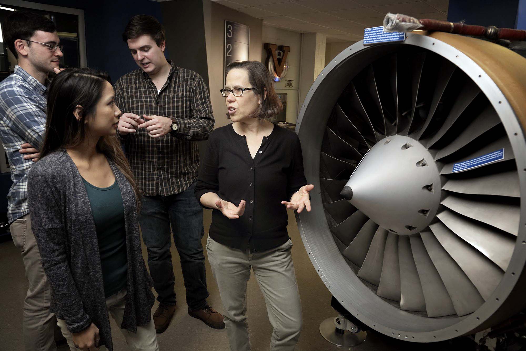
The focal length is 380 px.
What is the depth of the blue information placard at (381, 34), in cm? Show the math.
Endpoints: (363, 37), (405, 33)
Actual span ≈ 13.3 cm
Apparent span = √((405 - 363)² + (37 - 33)²) = 42 px
Distance = focal length · actual span / apparent span = 380 · 13.3 / 42 = 120.3 cm
